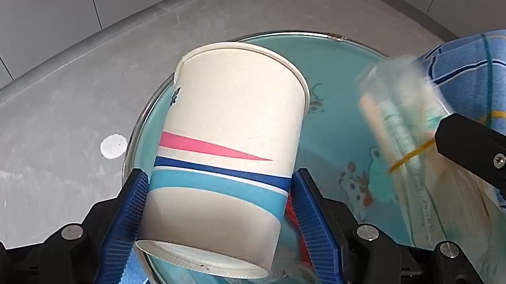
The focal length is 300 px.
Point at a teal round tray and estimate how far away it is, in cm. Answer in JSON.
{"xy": [343, 150], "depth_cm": 28.5}
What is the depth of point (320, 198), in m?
0.09
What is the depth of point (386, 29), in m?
1.24
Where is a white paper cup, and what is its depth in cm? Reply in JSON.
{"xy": [219, 189], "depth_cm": 9.4}
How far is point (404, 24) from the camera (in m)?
1.27
